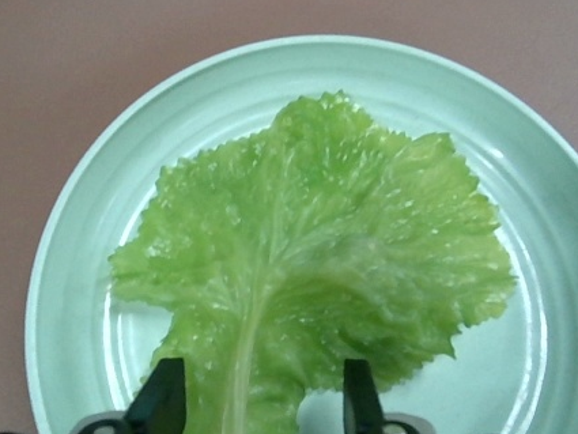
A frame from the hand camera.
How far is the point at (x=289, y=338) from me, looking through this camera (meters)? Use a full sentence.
In camera coordinates, the point at (x=289, y=338) has a depth of 0.166 meters.
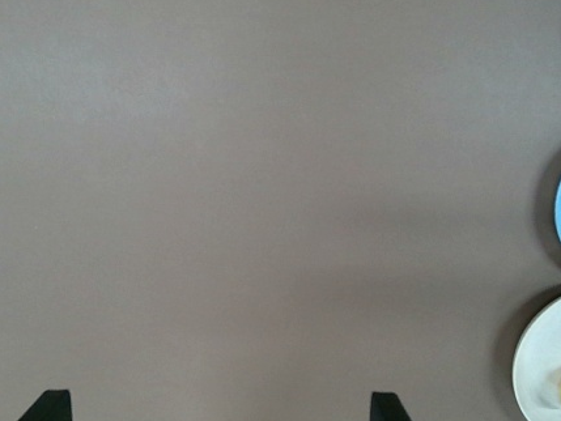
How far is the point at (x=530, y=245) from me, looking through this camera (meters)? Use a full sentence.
In camera coordinates, the point at (x=530, y=245) has a depth of 0.653 meters.
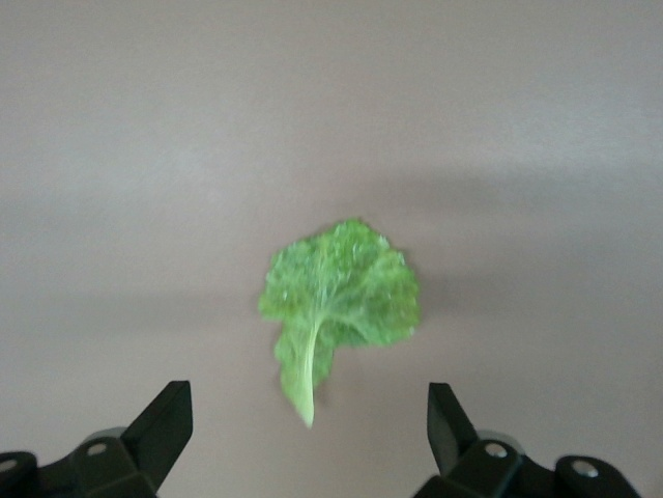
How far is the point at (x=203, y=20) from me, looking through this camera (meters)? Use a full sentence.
In camera coordinates, the point at (x=203, y=20) has a depth of 0.303 meters.
